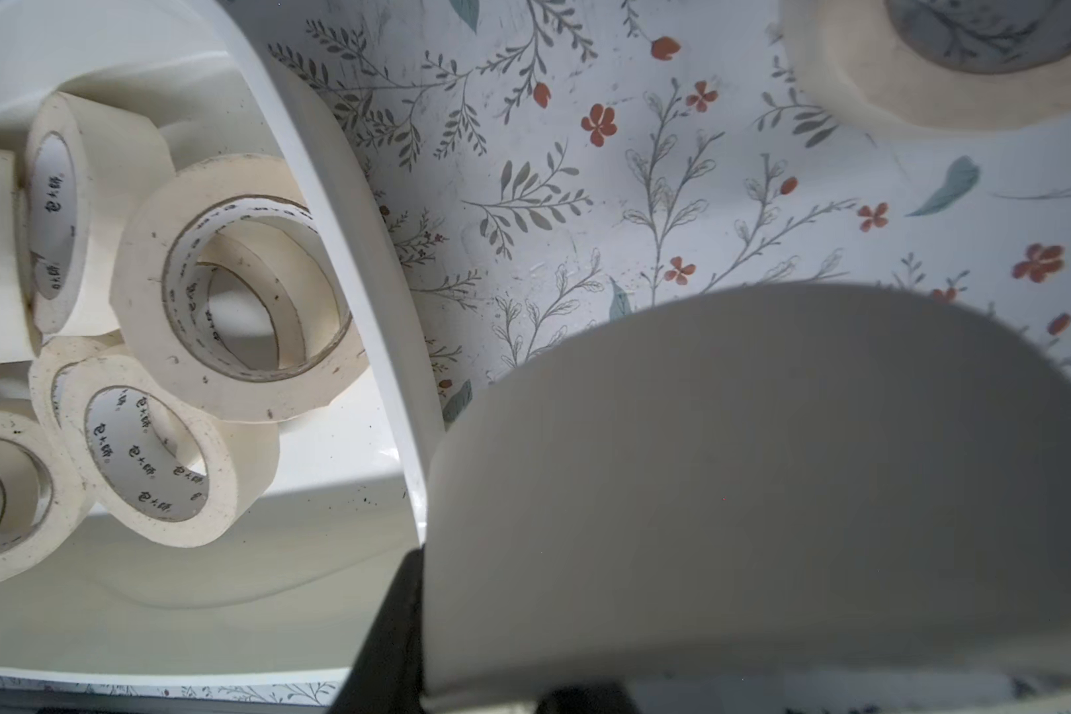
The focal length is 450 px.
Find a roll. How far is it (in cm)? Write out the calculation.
Pixel: (96, 155)
Edge pixels: (49, 334), (114, 108)
Size in pixels = √((114 − 49)² + (334 − 108)²) = 235 px
Actual size ≈ 11.3 cm
Depth = focal length × actual size ÷ size in pixels = 450 × 11.3 ÷ 235 = 21.6 cm
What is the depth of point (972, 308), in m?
0.203
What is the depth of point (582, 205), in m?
0.228
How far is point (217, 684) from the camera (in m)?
0.262
